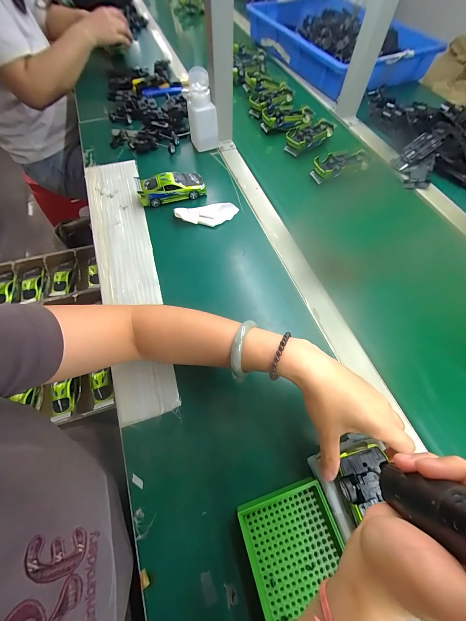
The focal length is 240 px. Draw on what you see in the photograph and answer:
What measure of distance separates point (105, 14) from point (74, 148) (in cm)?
35.3

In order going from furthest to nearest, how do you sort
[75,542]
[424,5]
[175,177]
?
[424,5] → [175,177] → [75,542]

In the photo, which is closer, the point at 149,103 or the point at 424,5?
the point at 149,103

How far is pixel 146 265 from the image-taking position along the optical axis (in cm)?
40.6

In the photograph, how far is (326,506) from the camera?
248 mm

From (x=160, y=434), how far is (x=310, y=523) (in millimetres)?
189

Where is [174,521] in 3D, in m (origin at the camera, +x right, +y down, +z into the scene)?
(-0.064, 0.229, 0.264)

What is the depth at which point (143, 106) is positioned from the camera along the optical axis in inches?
24.50

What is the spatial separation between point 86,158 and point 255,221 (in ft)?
1.43

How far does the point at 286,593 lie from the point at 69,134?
1.24 m

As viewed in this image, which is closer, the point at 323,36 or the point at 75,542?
the point at 75,542

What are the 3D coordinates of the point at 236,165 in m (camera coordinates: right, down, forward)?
(0.009, -0.323, 0.539)

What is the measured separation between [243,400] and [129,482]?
0.16m

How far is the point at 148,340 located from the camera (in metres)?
0.28

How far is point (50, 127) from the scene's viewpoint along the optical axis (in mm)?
811

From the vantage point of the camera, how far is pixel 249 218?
46.2 cm

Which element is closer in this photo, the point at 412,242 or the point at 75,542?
the point at 75,542

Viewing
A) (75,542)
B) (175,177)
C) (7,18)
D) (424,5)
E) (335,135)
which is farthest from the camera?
(424,5)

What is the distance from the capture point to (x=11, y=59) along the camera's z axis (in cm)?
60.9

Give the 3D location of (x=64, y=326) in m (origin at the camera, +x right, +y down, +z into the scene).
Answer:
(-0.161, 0.015, 0.232)

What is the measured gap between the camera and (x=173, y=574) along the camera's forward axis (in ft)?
0.80

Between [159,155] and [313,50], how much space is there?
22.09 inches

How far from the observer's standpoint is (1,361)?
188mm
